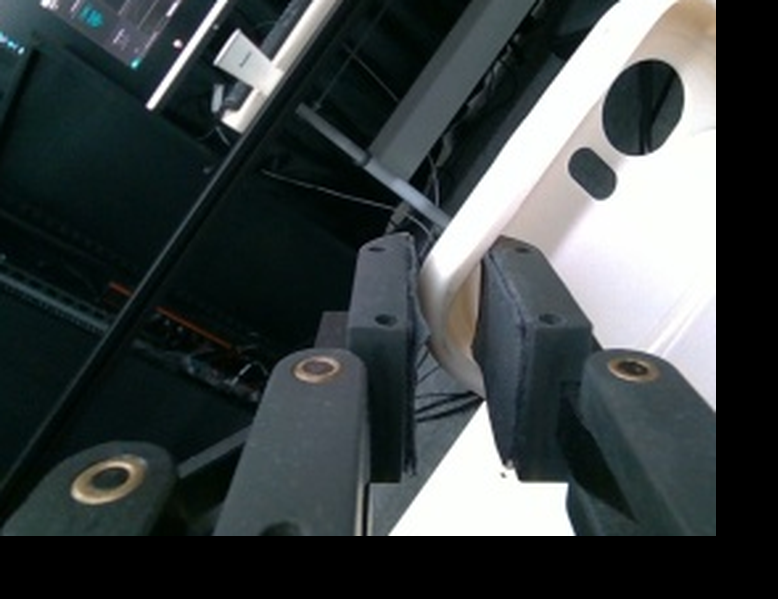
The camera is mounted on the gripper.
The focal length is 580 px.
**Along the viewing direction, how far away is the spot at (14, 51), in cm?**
roughly 129 cm

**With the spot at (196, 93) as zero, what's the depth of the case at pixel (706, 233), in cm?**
roughly -133 cm

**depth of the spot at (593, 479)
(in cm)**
roughly 7 cm

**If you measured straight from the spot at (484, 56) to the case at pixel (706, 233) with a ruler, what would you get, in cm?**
roughly 156 cm

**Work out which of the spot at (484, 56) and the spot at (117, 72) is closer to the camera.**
the spot at (117, 72)

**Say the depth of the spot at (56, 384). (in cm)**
roughly 114 cm

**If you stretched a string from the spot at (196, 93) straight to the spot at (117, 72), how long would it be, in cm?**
roughly 19 cm

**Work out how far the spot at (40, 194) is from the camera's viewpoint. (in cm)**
roughly 147 cm

